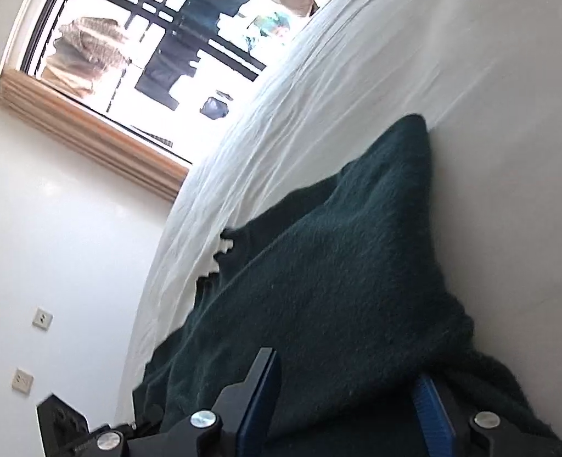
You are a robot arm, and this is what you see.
distance from camera to the spot at pixel x=75, y=427?
=> 267 mm
What is the direct line distance between the spot at pixel x=356, y=128 and the spot at pixel x=171, y=190?
=> 2189 mm
Tell me the distance between the camera and the spot at pixel x=171, y=190.
=> 2275 mm
Is the spot at pixel x=228, y=26 less than 1500 mm out from the lens?
=> no
What's the camera's distance to the spot at pixel x=356, y=128?
=> 259 mm
Find the depth of the spot at pixel x=507, y=159.
=> 121 mm
how far away is the spot at pixel x=69, y=358 from the camera in this shot
=> 1176 mm
Judging from the image, how far is the spot at pixel x=507, y=159 from the spot at pixel x=69, y=358?
=> 1582 mm
